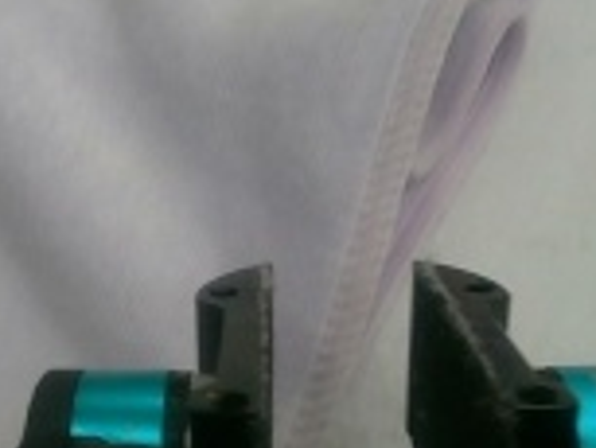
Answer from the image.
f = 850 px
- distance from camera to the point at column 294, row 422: 0.109 metres
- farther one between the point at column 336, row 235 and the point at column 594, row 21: The point at column 594, row 21
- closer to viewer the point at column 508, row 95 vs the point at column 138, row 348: The point at column 138, row 348
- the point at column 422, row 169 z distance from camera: 0.155 metres
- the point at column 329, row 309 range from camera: 0.115 metres
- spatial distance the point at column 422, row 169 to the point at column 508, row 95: 0.029 metres
